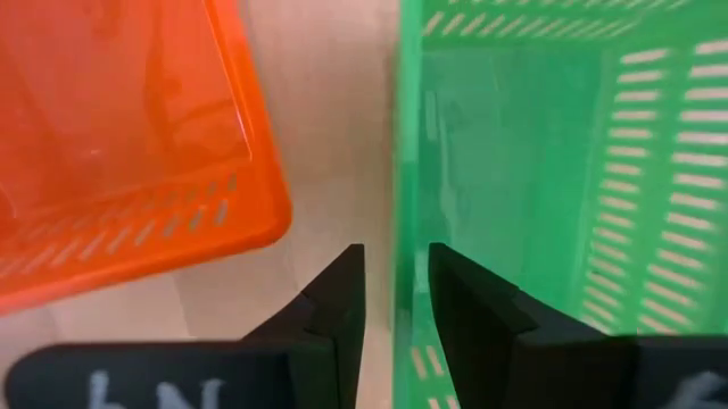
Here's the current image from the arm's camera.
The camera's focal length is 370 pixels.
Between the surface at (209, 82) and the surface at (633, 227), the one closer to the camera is the surface at (209, 82).
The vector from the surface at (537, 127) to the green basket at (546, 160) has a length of 1.6 cm.
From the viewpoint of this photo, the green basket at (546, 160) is 16.2 cm away.
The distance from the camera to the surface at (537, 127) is 15.8 cm.
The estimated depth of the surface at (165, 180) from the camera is 13.8 cm.
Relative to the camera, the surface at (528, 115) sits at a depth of 15.5 cm.
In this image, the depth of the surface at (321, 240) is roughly 15.4 cm.
